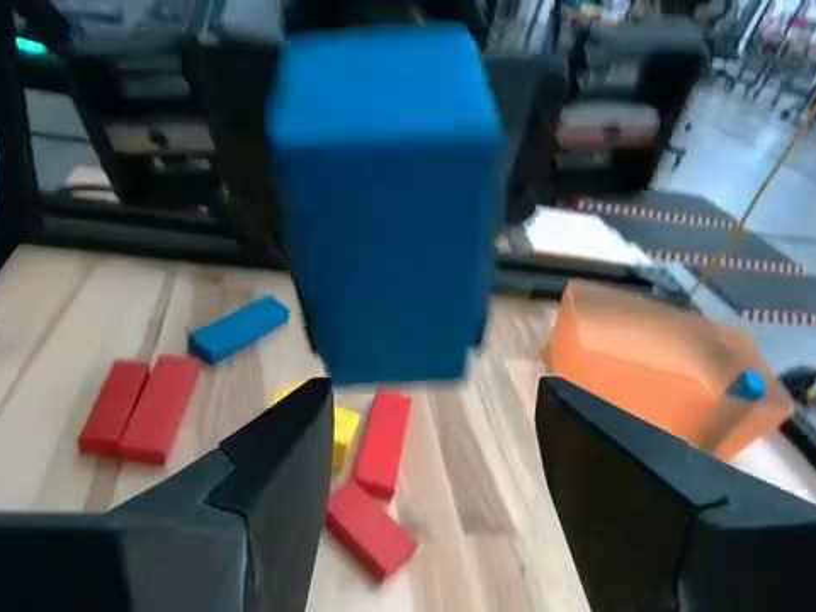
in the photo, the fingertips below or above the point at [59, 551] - above
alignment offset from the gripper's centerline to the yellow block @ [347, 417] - 3 centimetres to the left; 15 centimetres down
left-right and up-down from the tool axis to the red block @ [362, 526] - 2 centimetres to the left; 19 centimetres down
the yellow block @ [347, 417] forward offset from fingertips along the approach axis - 24 centimetres
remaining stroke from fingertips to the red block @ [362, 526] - 17 centimetres
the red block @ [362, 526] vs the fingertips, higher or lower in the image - lower
